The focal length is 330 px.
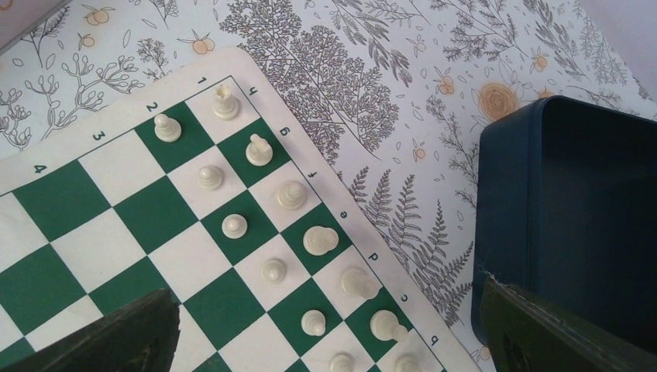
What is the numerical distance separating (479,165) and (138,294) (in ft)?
0.865

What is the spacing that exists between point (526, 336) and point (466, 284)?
0.617ft

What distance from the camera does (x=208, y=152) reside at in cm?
22.4

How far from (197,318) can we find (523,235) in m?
0.214

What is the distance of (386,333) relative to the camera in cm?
22.6

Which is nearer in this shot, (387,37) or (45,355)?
(45,355)

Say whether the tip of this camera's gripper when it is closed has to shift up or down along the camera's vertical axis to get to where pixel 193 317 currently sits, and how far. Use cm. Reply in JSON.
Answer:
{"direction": "down", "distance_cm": 4.6}

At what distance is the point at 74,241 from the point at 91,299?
3.6 centimetres

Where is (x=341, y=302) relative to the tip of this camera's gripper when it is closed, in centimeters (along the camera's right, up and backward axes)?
(0.6, -4.4, -13.2)

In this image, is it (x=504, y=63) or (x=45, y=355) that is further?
(x=504, y=63)

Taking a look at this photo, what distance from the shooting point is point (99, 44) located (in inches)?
8.68

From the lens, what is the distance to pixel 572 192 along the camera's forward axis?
29.2cm

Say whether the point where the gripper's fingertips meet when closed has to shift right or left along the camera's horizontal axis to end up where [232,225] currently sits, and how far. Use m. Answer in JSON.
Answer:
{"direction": "left", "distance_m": 0.062}

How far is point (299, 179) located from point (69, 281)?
0.496ft

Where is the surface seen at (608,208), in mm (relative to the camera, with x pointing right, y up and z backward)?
(254, -17, -300)

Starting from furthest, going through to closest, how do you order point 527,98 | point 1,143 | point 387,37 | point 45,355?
1. point 527,98
2. point 387,37
3. point 1,143
4. point 45,355

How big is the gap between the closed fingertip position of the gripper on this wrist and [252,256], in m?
0.136

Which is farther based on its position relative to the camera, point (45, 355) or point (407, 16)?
point (407, 16)

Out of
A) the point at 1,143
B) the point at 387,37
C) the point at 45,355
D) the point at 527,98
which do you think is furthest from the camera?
the point at 527,98

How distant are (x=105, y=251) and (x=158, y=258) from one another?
0.030 m

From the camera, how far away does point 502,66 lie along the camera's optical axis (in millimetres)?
297

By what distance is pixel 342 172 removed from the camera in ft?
0.806

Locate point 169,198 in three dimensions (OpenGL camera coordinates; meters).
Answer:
(-0.104, -0.006, -0.214)

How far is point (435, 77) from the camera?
0.279 metres

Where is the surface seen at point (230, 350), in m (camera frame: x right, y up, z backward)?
(-0.062, -0.101, -0.207)

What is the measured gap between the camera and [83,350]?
0.206 feet

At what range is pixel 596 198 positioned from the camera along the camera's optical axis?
298 mm
